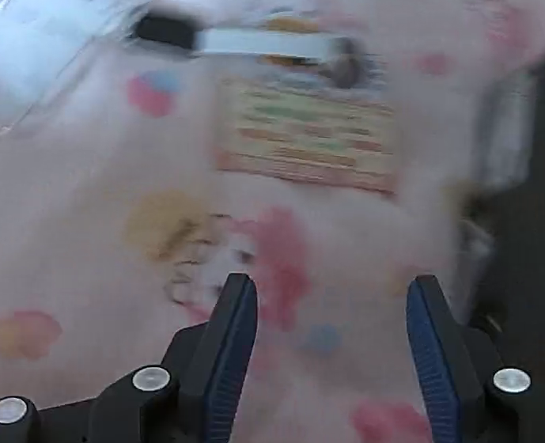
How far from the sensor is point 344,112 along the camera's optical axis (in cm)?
27.8

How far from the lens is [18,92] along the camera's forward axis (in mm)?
205

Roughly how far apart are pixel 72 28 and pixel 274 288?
6.62 inches

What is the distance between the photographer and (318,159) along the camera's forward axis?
264mm

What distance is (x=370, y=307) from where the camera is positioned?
0.254 metres

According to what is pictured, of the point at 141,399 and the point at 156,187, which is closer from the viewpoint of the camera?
the point at 141,399

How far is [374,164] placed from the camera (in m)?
0.277

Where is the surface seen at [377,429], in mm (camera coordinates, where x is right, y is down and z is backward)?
(52, 111, -236)

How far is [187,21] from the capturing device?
25.2 cm

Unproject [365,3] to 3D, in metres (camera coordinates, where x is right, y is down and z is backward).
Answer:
(0.063, -0.150, -0.307)

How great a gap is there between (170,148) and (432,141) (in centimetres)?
16.8

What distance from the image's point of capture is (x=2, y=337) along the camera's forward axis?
17.3 cm

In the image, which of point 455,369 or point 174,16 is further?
point 174,16

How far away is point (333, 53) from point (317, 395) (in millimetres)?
198

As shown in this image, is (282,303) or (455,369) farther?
(282,303)

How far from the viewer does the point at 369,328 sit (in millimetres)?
250

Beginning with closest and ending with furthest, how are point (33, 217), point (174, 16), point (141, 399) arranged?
1. point (141, 399)
2. point (33, 217)
3. point (174, 16)

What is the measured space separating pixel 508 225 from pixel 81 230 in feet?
0.774

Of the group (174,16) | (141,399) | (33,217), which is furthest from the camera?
(174,16)

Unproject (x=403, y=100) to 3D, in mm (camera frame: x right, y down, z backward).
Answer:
(84, -77, -298)

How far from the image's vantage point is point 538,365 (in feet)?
0.677

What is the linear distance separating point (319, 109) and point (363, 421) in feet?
0.571

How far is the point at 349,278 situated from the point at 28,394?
0.168m
